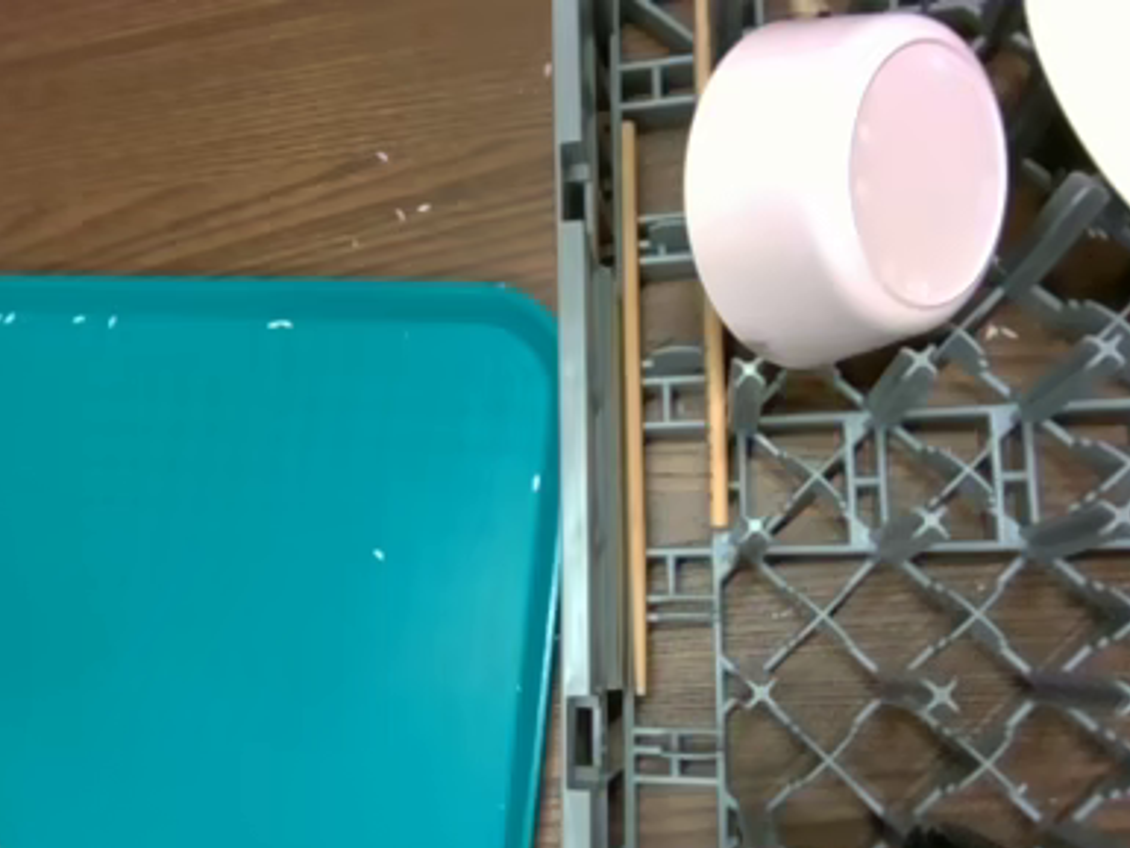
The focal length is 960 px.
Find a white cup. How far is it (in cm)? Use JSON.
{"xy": [846, 148], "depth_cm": 27.7}
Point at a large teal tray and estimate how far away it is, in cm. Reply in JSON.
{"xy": [168, 611], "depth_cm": 45.6}
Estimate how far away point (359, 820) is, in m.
0.42
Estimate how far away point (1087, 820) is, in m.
0.34
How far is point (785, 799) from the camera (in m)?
0.37
